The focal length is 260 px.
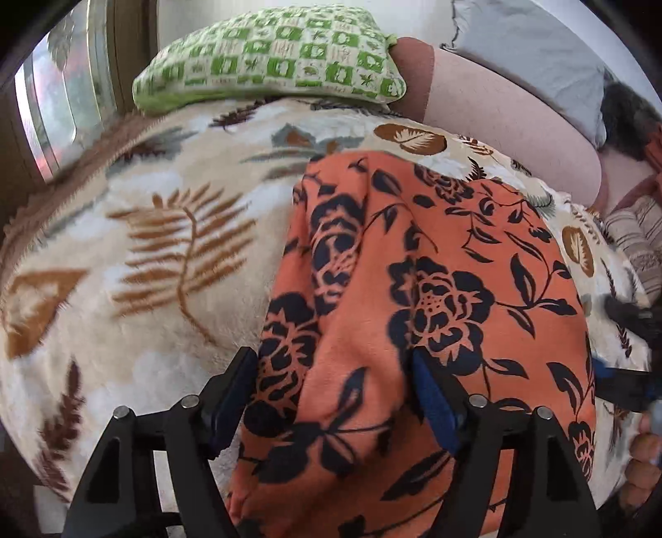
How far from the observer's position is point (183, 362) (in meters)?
0.12

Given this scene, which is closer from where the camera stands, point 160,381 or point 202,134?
point 160,381

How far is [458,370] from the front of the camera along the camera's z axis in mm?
105

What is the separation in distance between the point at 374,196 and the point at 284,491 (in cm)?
15.3

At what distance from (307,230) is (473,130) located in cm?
56.7

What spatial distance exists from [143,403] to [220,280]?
0.10 metres

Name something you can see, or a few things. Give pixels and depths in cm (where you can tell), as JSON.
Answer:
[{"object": "green checked pillow", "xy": [273, 58]}, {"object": "cream blanket", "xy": [157, 248], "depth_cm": 16.8}]

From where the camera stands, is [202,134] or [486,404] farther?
[202,134]

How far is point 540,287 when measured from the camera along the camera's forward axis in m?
0.13

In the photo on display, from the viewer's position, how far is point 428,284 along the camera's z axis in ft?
0.43

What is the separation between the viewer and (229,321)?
5.67 inches

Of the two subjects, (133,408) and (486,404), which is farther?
(133,408)

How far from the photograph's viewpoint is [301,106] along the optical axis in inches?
13.86

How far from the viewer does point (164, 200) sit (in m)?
0.20

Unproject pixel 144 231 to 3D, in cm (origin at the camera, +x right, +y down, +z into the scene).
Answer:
(-16.4, -4.6, 17.7)

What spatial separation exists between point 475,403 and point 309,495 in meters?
0.07

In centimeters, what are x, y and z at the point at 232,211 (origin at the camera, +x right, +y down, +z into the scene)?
(-8.4, -6.2, 20.1)

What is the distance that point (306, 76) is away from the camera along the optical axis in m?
0.32
